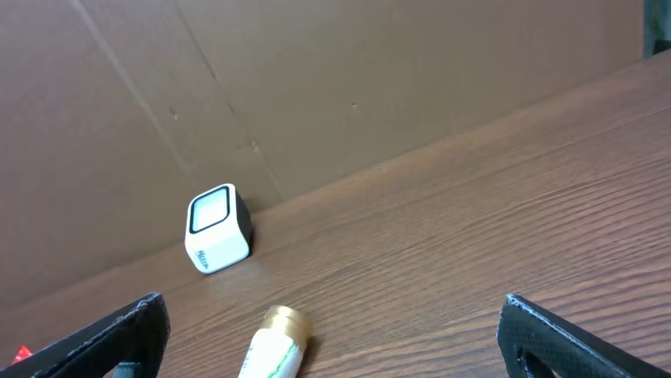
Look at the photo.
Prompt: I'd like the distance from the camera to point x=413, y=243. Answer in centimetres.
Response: about 40.2 centimetres

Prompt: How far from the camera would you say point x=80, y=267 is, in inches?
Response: about 29.3 inches

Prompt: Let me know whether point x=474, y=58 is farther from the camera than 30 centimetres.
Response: yes

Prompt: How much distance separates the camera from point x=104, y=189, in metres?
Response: about 0.660 metres

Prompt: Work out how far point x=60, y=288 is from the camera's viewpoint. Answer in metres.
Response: about 0.762 metres

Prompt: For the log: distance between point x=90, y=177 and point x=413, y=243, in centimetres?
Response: about 62.0 centimetres

